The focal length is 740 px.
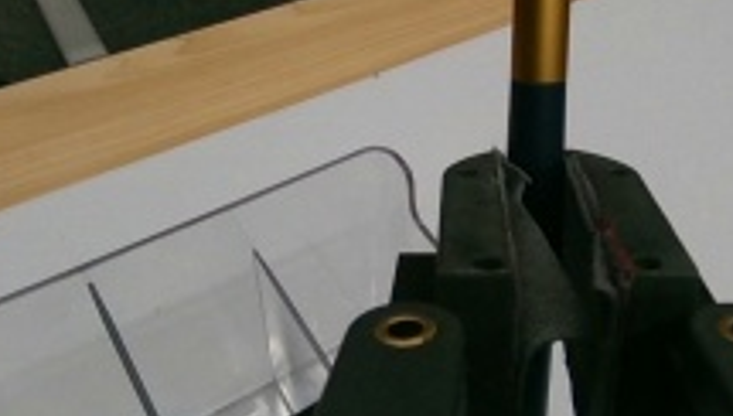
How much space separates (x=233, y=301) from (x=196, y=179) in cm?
12.7

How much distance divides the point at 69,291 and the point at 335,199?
0.07m

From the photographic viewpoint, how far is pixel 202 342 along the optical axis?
0.23 metres

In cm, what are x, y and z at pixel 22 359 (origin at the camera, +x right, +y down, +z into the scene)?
(-8.3, 3.7, 19.3)

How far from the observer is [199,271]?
0.20 m

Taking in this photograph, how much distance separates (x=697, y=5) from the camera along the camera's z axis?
43.7 centimetres

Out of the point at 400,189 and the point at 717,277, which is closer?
the point at 400,189

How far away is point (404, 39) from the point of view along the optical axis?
438 mm

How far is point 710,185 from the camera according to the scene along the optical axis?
34.2 cm

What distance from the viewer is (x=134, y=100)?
399 millimetres

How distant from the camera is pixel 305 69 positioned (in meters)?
0.42

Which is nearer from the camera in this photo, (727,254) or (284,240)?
(284,240)

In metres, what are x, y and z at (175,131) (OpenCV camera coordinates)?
(-0.094, -0.039, 0.386)

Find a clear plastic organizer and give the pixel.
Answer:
(148, 298)

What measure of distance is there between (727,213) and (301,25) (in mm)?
261

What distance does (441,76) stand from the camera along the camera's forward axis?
38.7 centimetres

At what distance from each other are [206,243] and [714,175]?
259mm

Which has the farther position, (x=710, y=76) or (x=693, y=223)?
(x=710, y=76)
